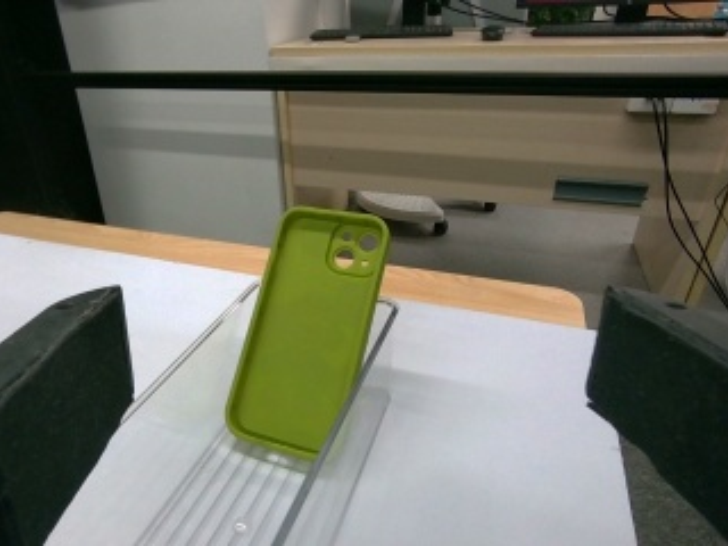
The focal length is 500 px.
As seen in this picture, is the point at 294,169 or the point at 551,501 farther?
the point at 294,169

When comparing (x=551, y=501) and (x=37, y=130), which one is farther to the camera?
(x=37, y=130)

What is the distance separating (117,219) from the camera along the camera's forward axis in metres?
1.854

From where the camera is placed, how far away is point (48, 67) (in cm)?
134.6

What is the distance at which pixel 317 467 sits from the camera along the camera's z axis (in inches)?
7.76

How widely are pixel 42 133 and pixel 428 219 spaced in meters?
1.375

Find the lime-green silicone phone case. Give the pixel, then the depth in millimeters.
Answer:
[308, 331], 308 millimeters

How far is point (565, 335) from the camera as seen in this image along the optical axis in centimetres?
40.1

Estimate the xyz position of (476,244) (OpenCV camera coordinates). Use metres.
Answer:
(0.431, -0.110, 1.972)

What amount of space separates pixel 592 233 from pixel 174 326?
1984 millimetres

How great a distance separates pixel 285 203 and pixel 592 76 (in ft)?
3.163

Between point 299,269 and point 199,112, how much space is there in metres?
1.408

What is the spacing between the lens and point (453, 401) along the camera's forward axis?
13.21 inches

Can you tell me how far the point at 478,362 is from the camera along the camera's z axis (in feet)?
1.214

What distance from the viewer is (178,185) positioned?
169.6 cm

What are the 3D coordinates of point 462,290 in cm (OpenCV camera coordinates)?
(9.6, 1.7, 49.7)

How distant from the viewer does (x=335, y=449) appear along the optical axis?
21.6 centimetres

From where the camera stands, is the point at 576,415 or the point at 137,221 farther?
the point at 137,221
